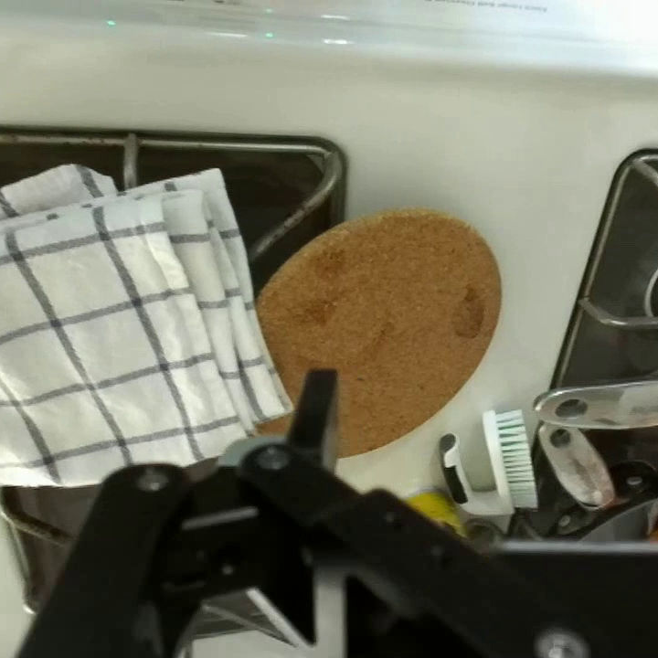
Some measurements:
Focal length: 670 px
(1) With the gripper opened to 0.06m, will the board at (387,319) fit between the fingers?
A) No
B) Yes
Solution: A)
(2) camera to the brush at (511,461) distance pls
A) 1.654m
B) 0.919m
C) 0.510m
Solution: C)
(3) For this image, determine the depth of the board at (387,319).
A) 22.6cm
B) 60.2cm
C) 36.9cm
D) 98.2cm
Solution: C)
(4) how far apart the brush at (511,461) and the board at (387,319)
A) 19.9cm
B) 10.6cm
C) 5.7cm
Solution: A)
